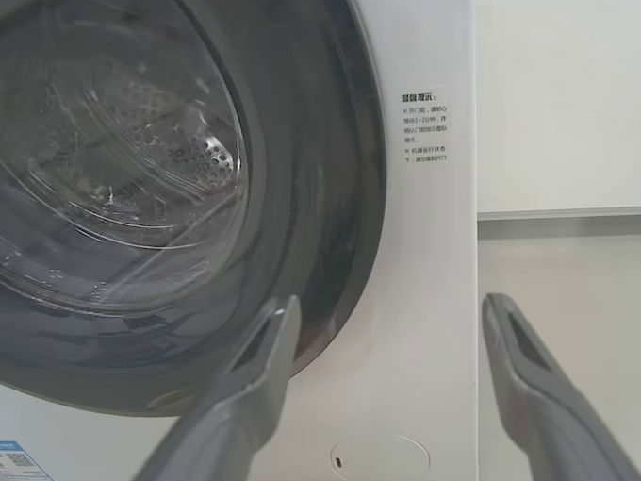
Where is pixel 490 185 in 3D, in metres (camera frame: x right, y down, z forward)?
(0.342, -0.115, 0.914)

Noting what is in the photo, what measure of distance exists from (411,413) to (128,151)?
349mm

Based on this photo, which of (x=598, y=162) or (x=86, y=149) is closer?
(x=86, y=149)

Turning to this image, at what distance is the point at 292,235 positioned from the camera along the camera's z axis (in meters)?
0.361

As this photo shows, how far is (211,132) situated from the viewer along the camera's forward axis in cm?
38.4

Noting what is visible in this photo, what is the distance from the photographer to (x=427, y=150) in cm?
33.0

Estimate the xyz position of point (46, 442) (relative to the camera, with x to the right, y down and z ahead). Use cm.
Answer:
(-31.3, 23.3, 56.5)

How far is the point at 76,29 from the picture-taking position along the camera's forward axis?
0.370 m

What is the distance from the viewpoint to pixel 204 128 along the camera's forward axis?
0.385 meters

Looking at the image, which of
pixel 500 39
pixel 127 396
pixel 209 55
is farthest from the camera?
pixel 500 39

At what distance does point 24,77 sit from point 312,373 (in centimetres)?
32.9

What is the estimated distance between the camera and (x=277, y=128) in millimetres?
329

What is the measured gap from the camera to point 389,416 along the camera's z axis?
1.504 ft

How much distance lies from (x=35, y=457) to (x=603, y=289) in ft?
2.977

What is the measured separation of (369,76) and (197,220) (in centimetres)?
19.8

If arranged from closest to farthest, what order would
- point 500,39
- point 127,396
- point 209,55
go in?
point 209,55 → point 127,396 → point 500,39

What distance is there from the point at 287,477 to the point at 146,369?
0.216 m

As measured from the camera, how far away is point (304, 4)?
11.24 inches

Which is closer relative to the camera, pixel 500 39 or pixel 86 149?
pixel 86 149

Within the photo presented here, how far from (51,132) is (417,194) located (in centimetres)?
30.2

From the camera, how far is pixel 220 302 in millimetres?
410

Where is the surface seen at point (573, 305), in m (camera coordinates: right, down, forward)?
(0.456, 0.112, 0.771)

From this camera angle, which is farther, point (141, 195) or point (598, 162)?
point (598, 162)
